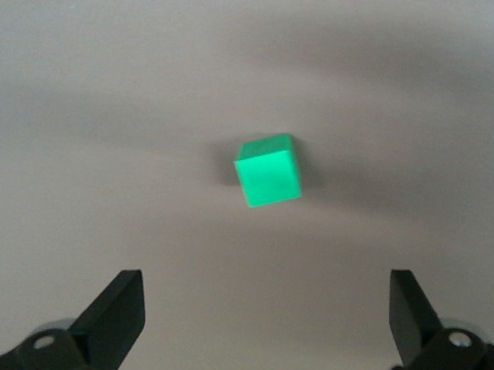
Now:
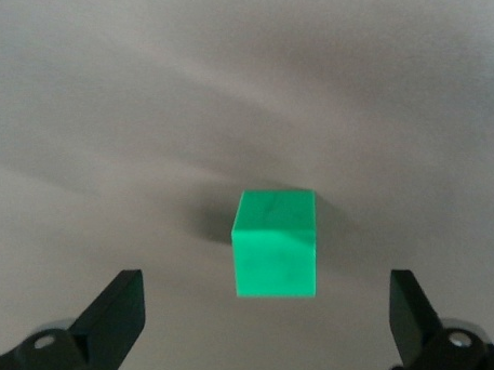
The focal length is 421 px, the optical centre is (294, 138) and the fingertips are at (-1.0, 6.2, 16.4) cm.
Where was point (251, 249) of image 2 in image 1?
[252, 171]
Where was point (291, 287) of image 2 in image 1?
[283, 193]
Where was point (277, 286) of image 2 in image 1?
[273, 194]
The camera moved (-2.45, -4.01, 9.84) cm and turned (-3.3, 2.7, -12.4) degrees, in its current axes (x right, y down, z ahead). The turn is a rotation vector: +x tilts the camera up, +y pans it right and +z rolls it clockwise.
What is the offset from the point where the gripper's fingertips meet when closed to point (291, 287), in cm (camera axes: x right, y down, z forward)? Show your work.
In image 1: (283, 193)
Lens distortion: small
Without the rotation = (283, 193) rotated by (3.3, -2.7, 12.4) degrees = (254, 163)
Shift in y = 163 - 287 = -124 px
Pixels from centre = 163 - 138 = 25 px
Depth = (focal length × move down - pixels from centre × move ahead) / shift = (421 × (-4.01) - 25 × 9.84) / (-124) = (-1688.21 - 246) / (-124) = -1934.21 / (-124) = 15.6 cm
Right of the camera = (x - centre x) × depth / focal length = (291 - 294) × 15.6 / 421 = -0.1 cm
Down from the camera = (y - centre y) × depth / focal length = (287 - 138) × 15.6 / 421 = 5.5 cm
Offset = (right, down, depth) - fingertips = (-0.1, 5.5, 15.6) - (-1.0, 6.2, 16.4) = (0.9, -0.7, -0.8) cm
Is that point where the fingertips would close? yes
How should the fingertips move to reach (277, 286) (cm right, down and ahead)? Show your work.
In image 1: (273, 194)
Lens distortion: small
Without the rotation = (273, 194) rotated by (3.3, -2.7, 12.4) degrees = (244, 162)
Shift in y = 162 - 286 = -124 px
Pixels from centre = 162 - 138 = 24 px
Depth = (focal length × move down - pixels from centre × move ahead) / shift = (421 × (-4.01) - 24 × 9.84) / (-124) = (-1688.21 - 236.16) / (-124) = -1924.37 / (-124) = 15.5 cm
Right of the camera = (x - centre x) × depth / focal length = (277 - 294) × 15.5 / 421 = -0.6 cm
Down from the camera = (y - centre y) × depth / focal length = (286 - 138) × 15.5 / 421 = 5.4 cm
Offset = (right, down, depth) - fingertips = (-0.6, 5.4, 15.5) - (-1.0, 6.2, 16.4) = (0.4, -0.8, -0.9) cm
Is that point where the fingertips would close? yes
